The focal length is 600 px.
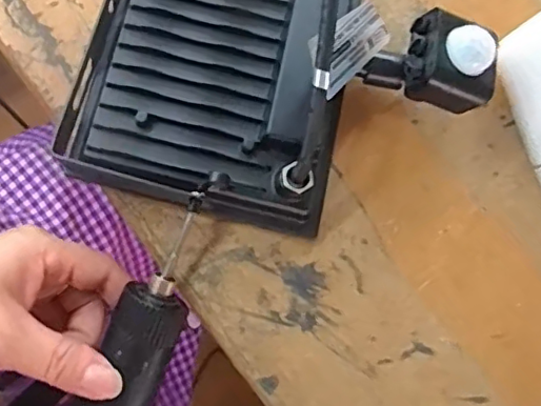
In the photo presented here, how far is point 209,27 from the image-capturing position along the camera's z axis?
1.003ft

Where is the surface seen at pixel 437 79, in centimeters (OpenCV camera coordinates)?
(7.5, -5.8, 28.6)

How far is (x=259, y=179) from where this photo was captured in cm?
29.2

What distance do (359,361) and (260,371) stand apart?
4.9 cm

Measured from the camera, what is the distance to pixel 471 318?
1.046ft

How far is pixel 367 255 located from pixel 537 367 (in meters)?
0.092

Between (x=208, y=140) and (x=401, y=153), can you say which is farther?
(x=401, y=153)

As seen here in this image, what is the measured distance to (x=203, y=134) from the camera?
0.292 m

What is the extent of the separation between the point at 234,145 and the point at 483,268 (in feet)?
0.461

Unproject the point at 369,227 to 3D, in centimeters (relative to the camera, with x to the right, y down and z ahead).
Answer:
(4.9, 1.1, 32.0)

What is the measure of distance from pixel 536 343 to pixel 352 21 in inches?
7.05

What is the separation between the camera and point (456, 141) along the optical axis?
0.335 m

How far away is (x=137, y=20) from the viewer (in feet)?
0.974

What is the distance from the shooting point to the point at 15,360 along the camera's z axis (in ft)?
0.821

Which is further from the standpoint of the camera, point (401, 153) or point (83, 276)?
point (401, 153)

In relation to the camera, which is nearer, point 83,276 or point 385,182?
point 83,276

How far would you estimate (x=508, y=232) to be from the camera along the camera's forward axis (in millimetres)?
331

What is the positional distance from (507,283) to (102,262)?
202 millimetres

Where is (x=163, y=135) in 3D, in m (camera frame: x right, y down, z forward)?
(-0.053, -0.034, 0.287)

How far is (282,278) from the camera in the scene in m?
0.308
